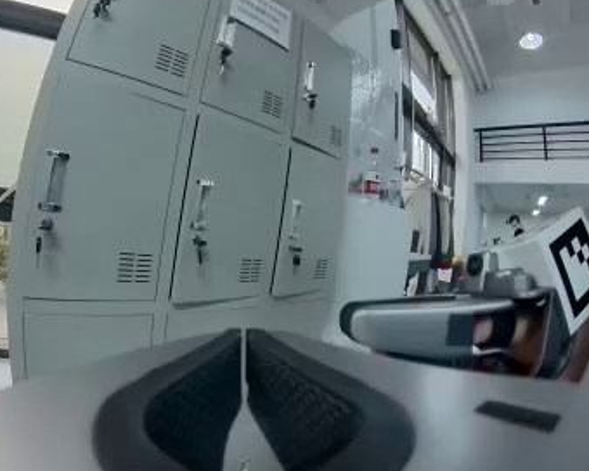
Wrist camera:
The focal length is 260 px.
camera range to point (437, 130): 386.7 centimeters
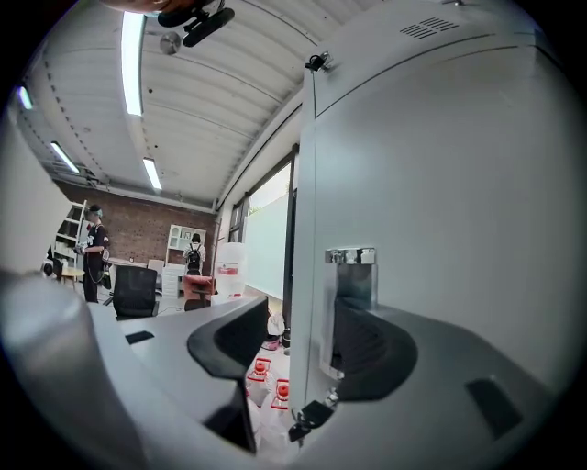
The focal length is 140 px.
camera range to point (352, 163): 10.2 centimeters
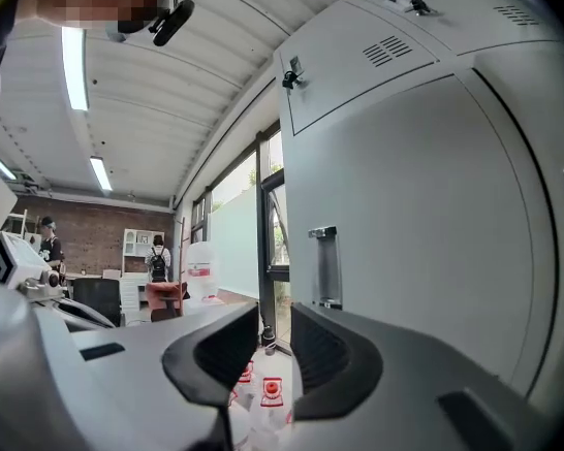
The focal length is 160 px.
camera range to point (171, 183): 300.0 centimeters
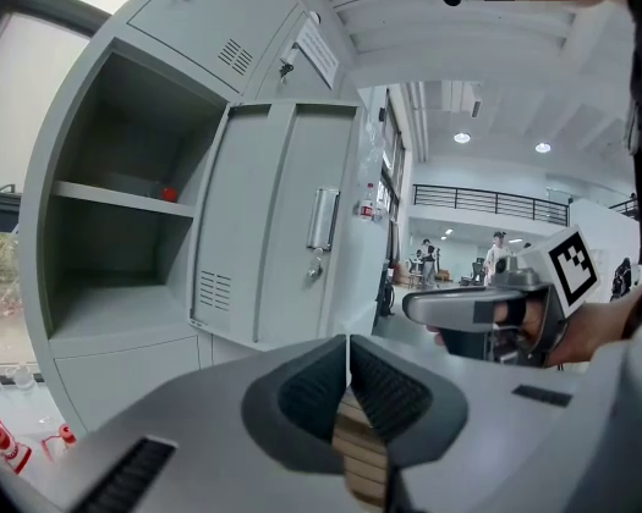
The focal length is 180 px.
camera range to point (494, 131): 284.3 centimeters
